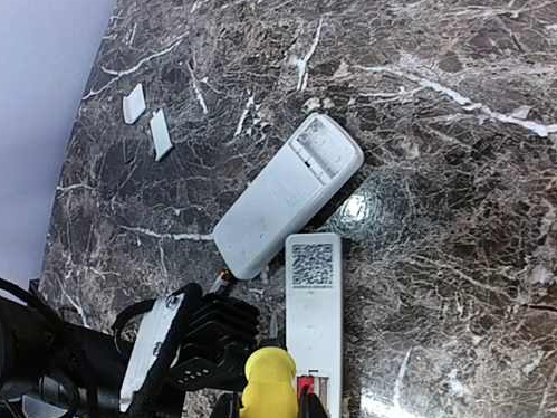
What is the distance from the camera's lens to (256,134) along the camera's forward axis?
1.052 feet

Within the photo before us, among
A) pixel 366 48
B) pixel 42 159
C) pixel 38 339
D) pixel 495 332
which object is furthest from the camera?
pixel 42 159

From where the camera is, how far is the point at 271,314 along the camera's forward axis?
280 mm

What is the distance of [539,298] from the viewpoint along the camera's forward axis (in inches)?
6.86

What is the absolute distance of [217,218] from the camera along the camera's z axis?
1.088 ft

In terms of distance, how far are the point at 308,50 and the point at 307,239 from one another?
161 millimetres

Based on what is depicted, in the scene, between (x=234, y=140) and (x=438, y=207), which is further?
(x=234, y=140)

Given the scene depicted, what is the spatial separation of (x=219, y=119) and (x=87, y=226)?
0.271 m

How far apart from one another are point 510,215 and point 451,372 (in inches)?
3.85

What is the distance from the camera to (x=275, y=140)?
30.7 centimetres

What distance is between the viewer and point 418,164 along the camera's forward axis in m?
0.232

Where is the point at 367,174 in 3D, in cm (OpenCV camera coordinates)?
(6.0, -2.3, 25.3)

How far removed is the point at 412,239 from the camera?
0.227 m

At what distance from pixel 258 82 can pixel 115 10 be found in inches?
17.94

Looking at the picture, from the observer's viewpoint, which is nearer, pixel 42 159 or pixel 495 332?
pixel 495 332

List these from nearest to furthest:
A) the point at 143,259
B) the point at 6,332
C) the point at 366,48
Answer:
1. the point at 6,332
2. the point at 366,48
3. the point at 143,259

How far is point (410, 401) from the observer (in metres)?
0.206

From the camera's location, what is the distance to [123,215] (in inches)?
16.84

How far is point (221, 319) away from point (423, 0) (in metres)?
0.259

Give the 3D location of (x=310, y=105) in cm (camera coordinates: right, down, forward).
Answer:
(2.5, -8.1, 29.1)

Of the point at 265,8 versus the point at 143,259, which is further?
the point at 143,259

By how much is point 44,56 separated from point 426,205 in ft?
2.192

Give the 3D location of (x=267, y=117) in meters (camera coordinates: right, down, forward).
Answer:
(-0.009, -0.077, 0.317)
